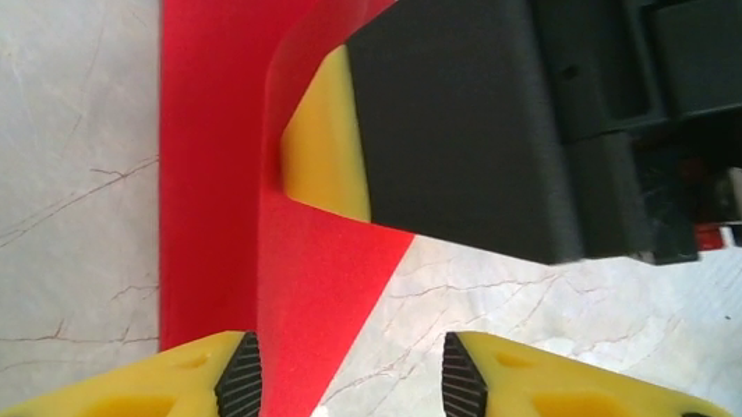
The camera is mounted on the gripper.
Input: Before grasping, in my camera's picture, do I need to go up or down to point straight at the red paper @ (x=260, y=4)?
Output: up
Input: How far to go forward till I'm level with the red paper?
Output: about 10.9 cm
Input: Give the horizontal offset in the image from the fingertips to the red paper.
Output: left 2.8 cm
